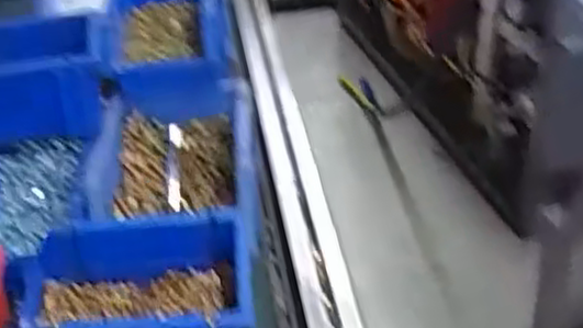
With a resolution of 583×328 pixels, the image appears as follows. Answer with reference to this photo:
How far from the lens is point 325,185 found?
78.4cm

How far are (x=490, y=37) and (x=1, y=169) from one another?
43.9 centimetres

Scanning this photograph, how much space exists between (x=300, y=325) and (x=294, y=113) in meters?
0.306

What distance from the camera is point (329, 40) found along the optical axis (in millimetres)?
965

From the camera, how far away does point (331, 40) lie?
37.82 inches

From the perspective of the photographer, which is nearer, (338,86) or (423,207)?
(423,207)

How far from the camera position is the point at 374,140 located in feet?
2.665

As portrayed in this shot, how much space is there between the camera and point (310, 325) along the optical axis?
62.7 centimetres

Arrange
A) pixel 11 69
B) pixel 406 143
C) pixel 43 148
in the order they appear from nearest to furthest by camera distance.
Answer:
pixel 11 69 < pixel 43 148 < pixel 406 143

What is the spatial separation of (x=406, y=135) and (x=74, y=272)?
0.349m

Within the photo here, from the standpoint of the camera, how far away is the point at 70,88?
649 mm

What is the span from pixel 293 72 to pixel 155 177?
0.986 ft

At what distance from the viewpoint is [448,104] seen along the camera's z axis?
2.787ft

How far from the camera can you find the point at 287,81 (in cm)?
92.4

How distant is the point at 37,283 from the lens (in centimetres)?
57.0

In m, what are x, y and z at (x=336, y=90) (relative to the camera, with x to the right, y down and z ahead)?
(0.047, -0.078, 0.882)

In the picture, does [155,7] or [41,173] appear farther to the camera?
[155,7]

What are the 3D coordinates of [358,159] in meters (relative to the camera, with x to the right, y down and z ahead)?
(0.064, -0.004, 0.801)

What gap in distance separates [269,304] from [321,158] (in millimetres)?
254

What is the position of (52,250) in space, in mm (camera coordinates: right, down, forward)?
(-164, 60, 560)

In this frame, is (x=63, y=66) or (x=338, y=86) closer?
(x=63, y=66)

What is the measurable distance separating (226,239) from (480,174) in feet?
0.844

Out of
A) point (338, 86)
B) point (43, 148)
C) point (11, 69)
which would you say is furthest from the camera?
point (338, 86)
